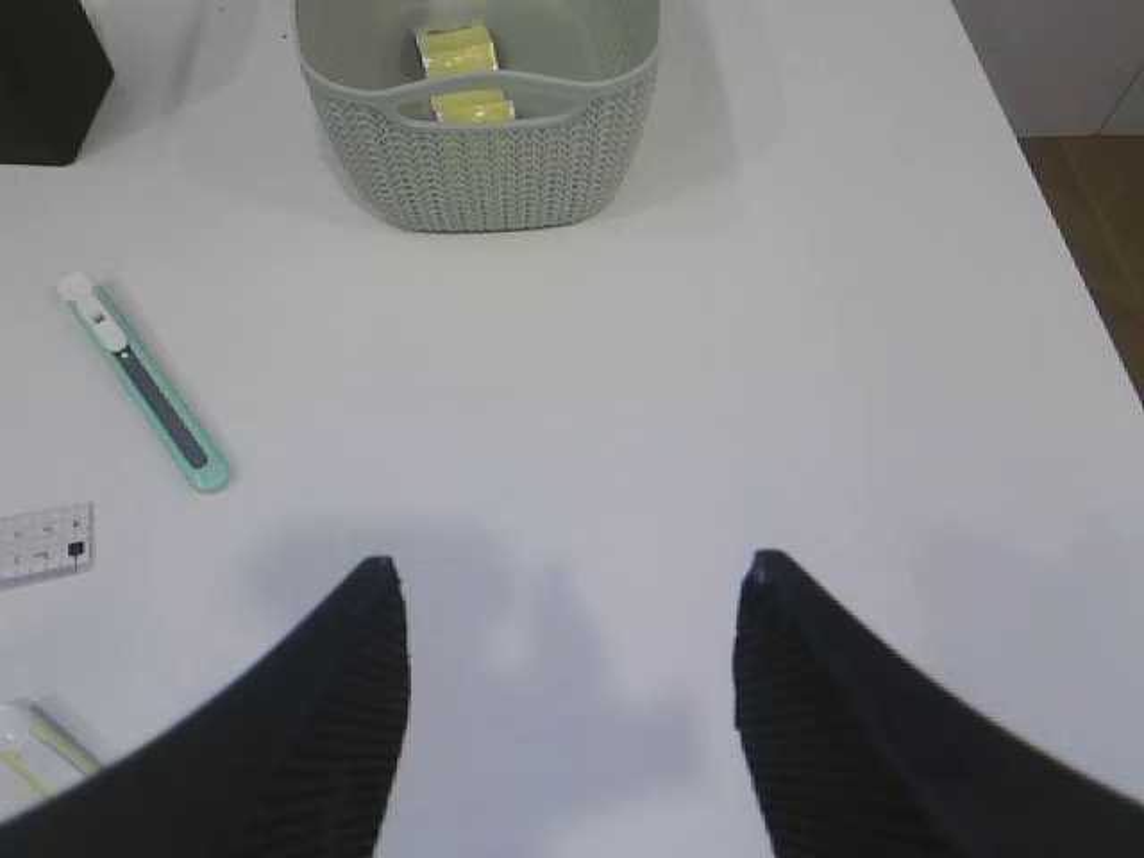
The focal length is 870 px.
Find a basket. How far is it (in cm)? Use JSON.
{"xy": [483, 136], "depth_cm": 35.2}
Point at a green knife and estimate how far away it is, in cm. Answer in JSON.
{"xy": [145, 379], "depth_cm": 36.2}
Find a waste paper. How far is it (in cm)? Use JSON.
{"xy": [458, 52], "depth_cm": 46.3}
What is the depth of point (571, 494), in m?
0.35
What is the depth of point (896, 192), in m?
0.44
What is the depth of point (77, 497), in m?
0.34
